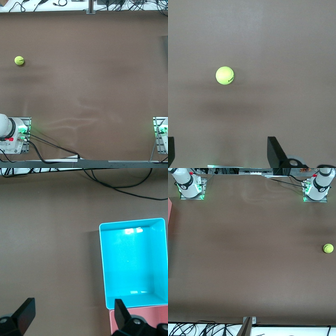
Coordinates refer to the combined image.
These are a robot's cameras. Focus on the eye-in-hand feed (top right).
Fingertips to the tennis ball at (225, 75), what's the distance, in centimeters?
39.2
